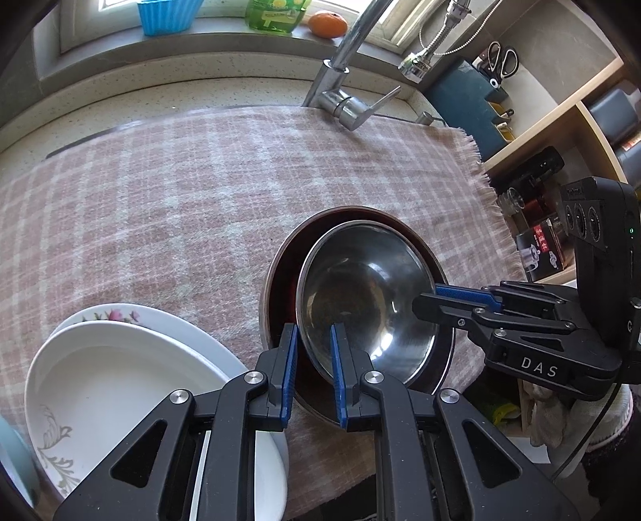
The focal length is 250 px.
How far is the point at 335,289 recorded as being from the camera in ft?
0.546

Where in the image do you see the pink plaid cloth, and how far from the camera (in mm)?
(160,200), 178 mm

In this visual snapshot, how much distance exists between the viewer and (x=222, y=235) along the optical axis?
19.1 cm

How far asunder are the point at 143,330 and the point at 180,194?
0.134m

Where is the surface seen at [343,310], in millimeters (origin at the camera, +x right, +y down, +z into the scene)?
(19, 31, 170)

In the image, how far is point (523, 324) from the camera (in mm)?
91

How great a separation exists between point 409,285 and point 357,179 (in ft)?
0.511

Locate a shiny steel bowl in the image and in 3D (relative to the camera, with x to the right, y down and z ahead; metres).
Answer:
(360, 289), at (0.032, 0.016, 0.176)

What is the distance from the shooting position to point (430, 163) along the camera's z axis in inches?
14.33

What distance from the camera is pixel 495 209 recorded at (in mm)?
404

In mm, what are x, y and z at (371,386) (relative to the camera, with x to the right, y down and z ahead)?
(18, 39, 72)

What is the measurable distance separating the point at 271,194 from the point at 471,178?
1.432ft

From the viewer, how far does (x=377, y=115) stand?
398 millimetres

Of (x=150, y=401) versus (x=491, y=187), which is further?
(x=491, y=187)

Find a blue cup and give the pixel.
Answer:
(168,15)

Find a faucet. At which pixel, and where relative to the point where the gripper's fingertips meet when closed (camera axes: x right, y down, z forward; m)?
[344,108], offset (0.036, -0.237, 0.136)

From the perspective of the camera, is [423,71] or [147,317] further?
[423,71]

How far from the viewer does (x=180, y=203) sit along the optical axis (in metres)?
0.184

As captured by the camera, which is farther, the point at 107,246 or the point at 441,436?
the point at 107,246

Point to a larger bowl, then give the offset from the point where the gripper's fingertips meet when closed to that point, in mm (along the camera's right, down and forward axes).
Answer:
(280, 280), offset (-18, -28, -5)

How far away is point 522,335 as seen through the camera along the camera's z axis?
0.087 metres

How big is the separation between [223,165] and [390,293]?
19.0cm
